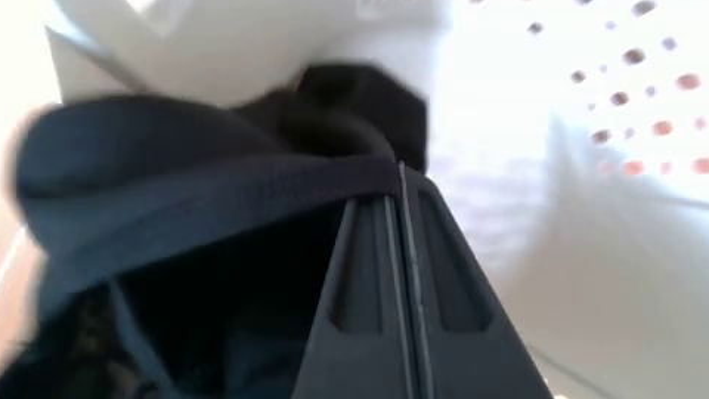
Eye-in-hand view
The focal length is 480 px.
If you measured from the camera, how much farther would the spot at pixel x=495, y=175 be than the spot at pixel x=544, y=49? Around 7.1 cm
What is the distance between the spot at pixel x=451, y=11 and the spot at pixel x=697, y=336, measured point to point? Around 33.1 cm
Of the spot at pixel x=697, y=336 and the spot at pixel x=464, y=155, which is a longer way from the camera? The spot at pixel x=464, y=155
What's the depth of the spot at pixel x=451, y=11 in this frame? Around 44.7 cm
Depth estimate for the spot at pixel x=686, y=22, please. Around 33.0 cm
